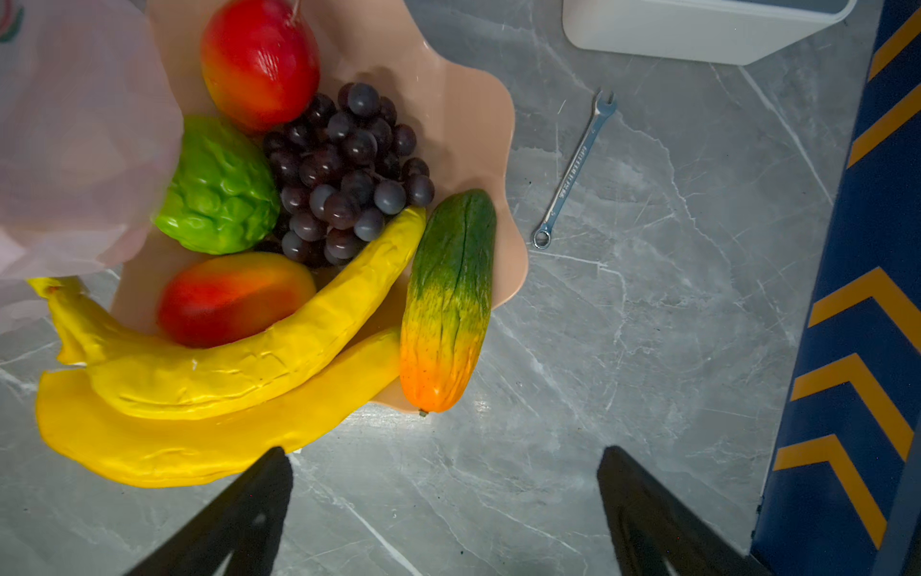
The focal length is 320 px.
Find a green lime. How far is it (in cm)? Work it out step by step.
Position in the image: (218, 212)
Edges: (206, 252), (241, 133)
Size in the image = √((241 - 206)² + (252 - 133)²) = 124 px
Real size ≈ 6.3 cm
Depth = focal length · real size / size in the image = 320 · 6.3 / 124 = 16.3 cm
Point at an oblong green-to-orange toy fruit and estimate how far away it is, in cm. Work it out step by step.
Position in the image: (449, 294)
Edges: (430, 411), (467, 191)
Size in the image = √((467 - 430)² + (411 - 191)²) = 223 px
Real size ≈ 12.1 cm
Depth = focal length · real size / size in the image = 320 · 12.1 / 223 = 17.4 cm
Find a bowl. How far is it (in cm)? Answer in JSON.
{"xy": [452, 101], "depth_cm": 20.3}
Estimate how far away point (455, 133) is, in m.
0.21
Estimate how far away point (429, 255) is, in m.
0.19
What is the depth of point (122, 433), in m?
0.15
